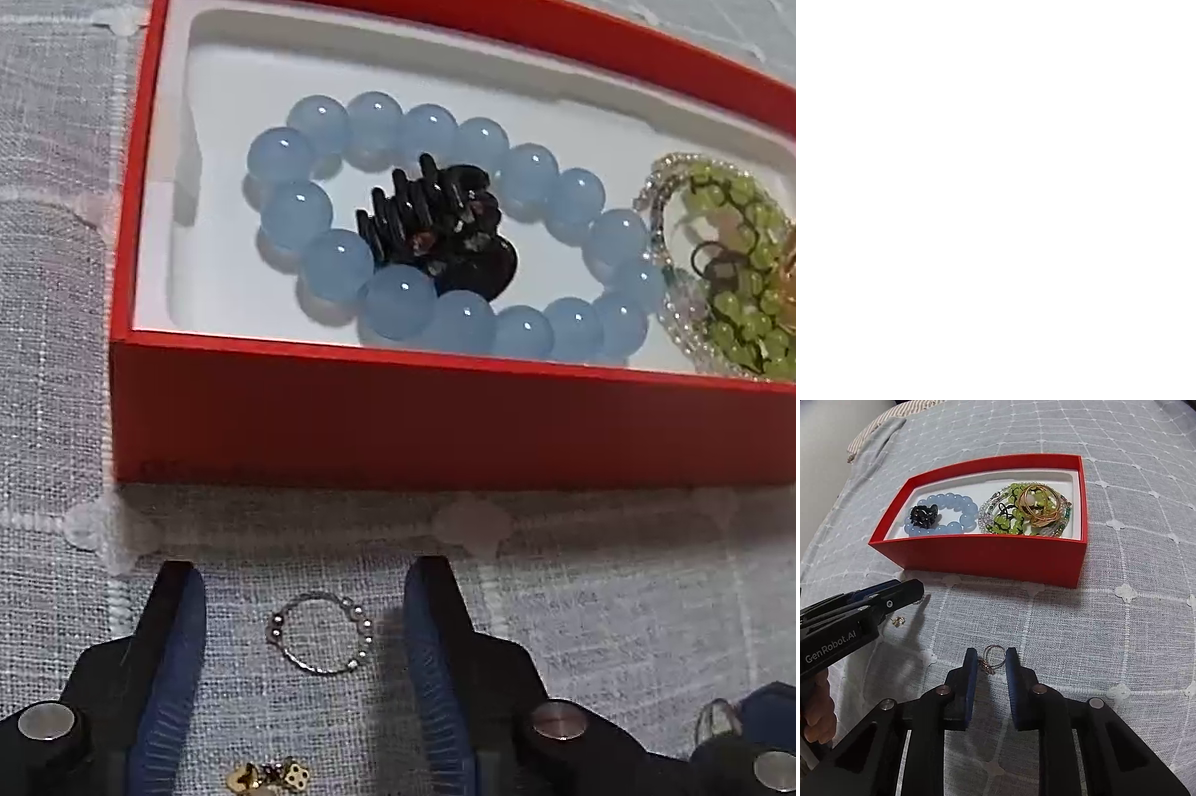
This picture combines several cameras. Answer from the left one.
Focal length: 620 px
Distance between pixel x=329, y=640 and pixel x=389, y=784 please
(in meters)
Estimated: 0.030 meters.
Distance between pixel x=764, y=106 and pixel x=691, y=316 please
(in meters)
Estimated: 0.078 meters.
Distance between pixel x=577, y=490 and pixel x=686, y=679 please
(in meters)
Estimated: 0.052 meters.
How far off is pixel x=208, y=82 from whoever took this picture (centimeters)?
Roughly 12.5 centimeters.
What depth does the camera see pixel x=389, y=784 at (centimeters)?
12.0 centimeters, roughly.
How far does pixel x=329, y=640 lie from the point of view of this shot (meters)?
Roughly 0.129 meters from the viewpoint.
